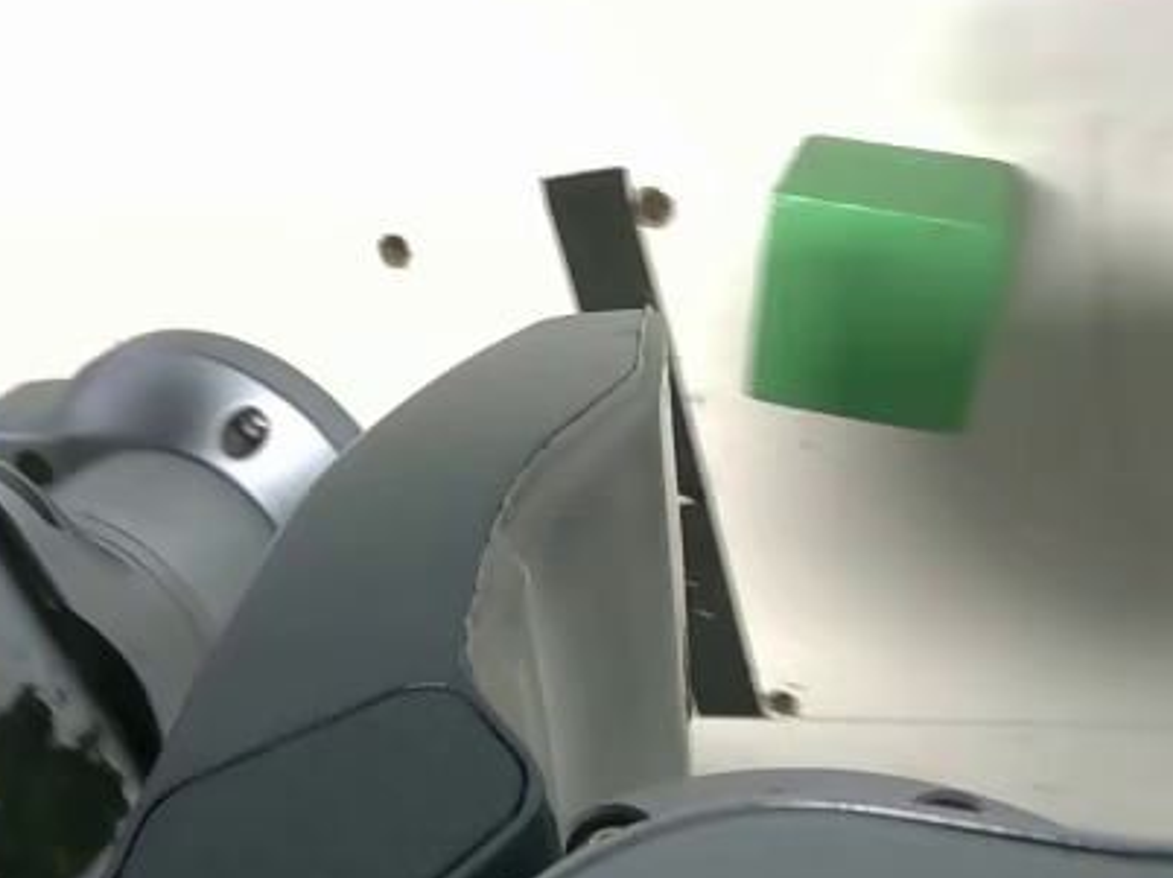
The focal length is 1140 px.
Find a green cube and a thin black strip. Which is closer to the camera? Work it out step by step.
Green cube: pixel (888, 243), depth ≈ 18.9 cm
Thin black strip: pixel (590, 205), depth ≈ 24.5 cm
Depths: 18.9 < 24.5
Answer: green cube
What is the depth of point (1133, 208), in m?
0.214
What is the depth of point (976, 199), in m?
0.196
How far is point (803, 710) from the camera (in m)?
0.296
